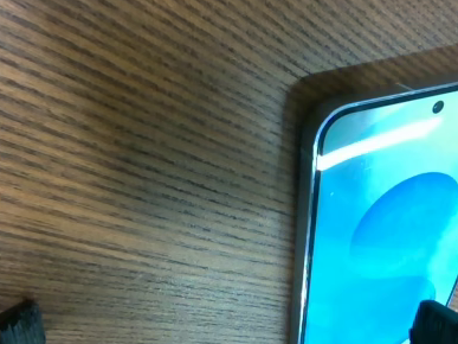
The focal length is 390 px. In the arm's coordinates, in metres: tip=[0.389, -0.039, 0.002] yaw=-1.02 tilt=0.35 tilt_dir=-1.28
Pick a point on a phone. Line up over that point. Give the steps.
Phone: at (408, 147)
Where the gripper would land: (205, 270)
Gap right in the image ≈ 0.055 m
Gap up in the image ≈ 0.034 m
Image right, in the arm's axes = (cos(yaw), sin(yaw)) = (cos(-1.02), sin(-1.02)) = (0.523, -0.852)
Image up, in the arm's axes = (-sin(yaw), cos(yaw)) = (0.852, 0.523)
Move = gap right · image right + gap up · image up = 0.055 · (0.523, -0.852) + 0.034 · (0.852, 0.523) = (0.058, -0.029) m
New position = tip + move = (0.389, -0.039) + (0.058, -0.029) = (0.447, -0.068) m
Distance to move = √(0.058² + (-0.029)²) = 0.065 m
Lined up before moving (within 0.02 m)? 0.065 ≥ 0.02, so no
